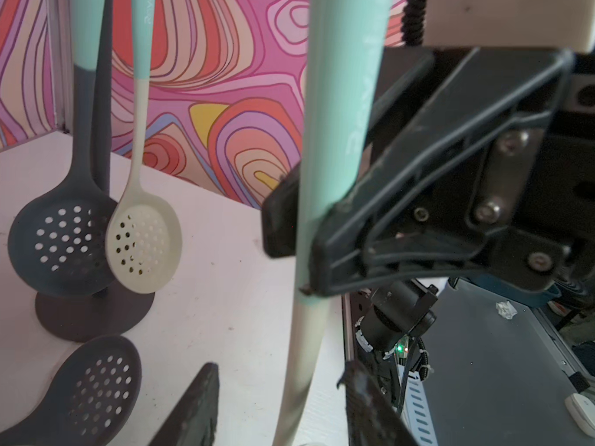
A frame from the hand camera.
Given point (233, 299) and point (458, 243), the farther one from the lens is point (233, 299).
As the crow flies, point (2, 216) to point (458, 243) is 24.0in.
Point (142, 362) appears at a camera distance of 13.9in.
